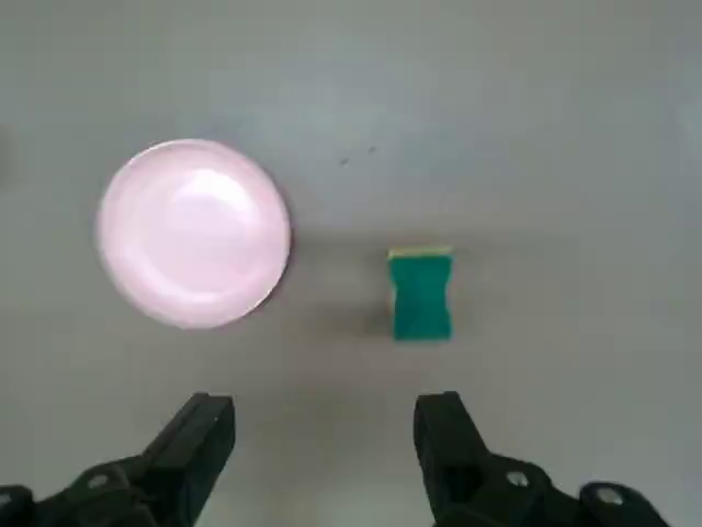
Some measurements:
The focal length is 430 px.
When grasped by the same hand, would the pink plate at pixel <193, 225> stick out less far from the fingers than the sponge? No.
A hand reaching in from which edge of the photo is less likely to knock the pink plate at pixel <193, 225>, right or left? Right.
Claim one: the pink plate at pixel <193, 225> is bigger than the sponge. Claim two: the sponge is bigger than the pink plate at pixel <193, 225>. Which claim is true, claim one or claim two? Claim one.
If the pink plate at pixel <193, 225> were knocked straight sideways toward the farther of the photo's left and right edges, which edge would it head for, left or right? Right.
